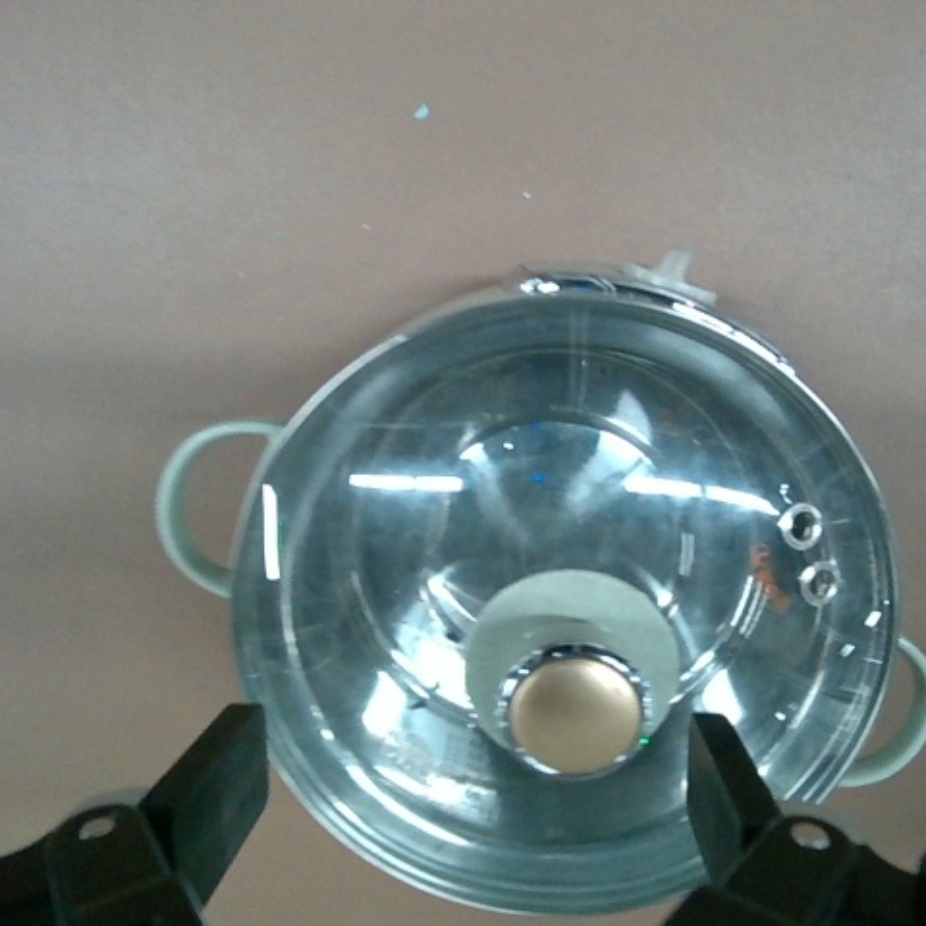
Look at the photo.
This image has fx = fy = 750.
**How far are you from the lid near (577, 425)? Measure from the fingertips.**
Approximately 18.8 cm.

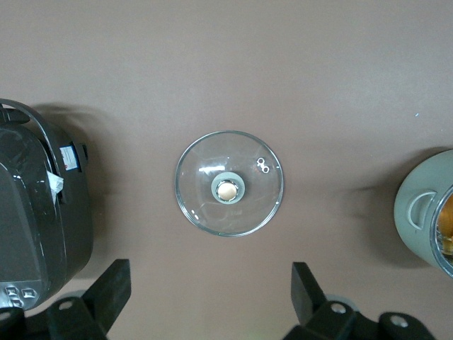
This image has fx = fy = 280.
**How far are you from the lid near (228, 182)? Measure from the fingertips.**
Approximately 39.1 cm.

